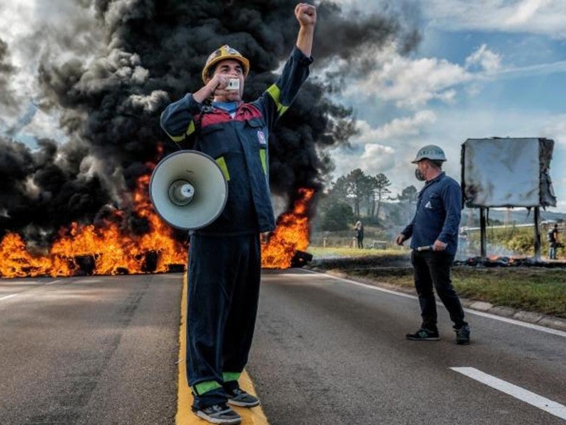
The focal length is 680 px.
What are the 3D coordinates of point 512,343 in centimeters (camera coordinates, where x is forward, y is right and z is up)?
(689, 235, -134)

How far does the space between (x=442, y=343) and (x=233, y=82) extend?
4200 mm

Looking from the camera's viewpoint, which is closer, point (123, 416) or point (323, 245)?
point (123, 416)

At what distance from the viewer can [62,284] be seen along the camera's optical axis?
17.6 metres

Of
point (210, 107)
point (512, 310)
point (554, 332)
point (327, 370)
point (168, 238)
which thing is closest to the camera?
point (210, 107)

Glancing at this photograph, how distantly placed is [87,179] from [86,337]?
2817 cm

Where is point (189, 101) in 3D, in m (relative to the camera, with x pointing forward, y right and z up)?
(3.61, -0.49, 0.58)

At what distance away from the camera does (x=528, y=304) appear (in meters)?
9.45

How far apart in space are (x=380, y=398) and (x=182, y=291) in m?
9.38

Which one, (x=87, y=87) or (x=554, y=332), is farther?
(x=87, y=87)

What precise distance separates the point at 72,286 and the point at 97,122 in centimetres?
1736

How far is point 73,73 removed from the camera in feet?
119

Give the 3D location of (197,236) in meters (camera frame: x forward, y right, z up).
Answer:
(3.73, -0.46, -0.13)

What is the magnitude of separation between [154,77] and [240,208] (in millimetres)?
32236

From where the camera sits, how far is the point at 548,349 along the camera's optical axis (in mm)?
6491

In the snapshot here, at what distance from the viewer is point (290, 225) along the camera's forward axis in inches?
1159

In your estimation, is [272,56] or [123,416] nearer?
[123,416]

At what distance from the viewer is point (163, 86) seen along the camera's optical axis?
32.2m

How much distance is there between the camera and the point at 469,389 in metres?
4.78

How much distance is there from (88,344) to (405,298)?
6407 mm

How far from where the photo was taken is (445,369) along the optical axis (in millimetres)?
5523

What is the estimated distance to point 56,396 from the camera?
476 centimetres

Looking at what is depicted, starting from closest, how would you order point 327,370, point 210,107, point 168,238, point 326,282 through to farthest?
point 210,107
point 327,370
point 326,282
point 168,238
